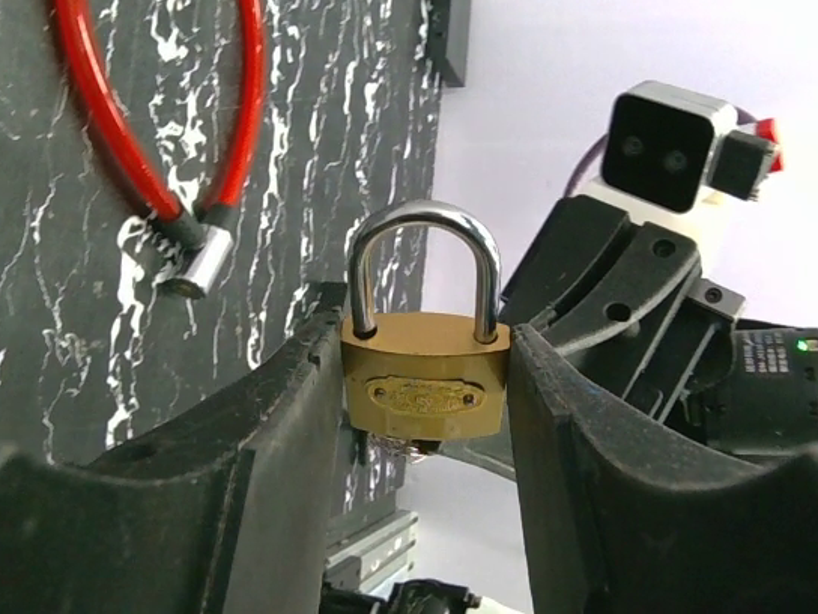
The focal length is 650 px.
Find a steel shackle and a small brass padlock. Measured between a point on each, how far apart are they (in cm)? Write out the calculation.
Steel shackle: pixel (430, 214), depth ≈ 12.1 cm
Small brass padlock: pixel (426, 358), depth ≈ 13.3 cm
Difference across the image ≈ 2.9 cm
Depth difference = 13.3 − 12.1 = 1.2 cm
Distance = √(difference across the image² + depth difference²) = √(2.9² + 1.2²) = 3.1 cm
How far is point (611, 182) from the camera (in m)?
0.27
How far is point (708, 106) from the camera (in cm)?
24.3
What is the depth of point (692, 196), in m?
0.25
